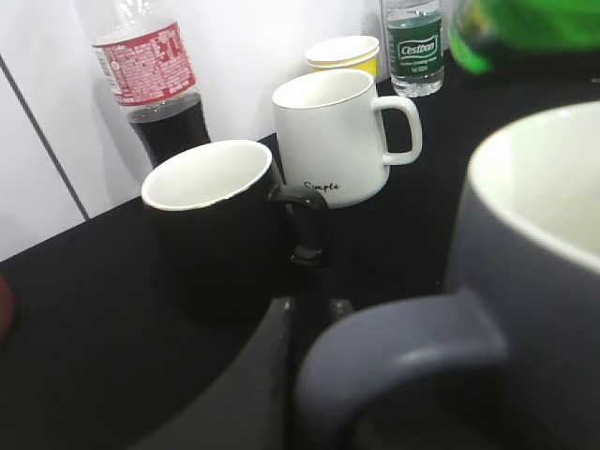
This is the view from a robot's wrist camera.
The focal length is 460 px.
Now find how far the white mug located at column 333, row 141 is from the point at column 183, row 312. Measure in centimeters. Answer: around 15.9 centimeters
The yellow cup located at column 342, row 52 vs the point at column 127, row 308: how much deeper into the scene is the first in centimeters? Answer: around 14.1 centimeters
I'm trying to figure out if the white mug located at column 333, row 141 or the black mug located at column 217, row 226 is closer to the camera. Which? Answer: the black mug
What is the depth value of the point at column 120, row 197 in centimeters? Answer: around 44.0 centimeters
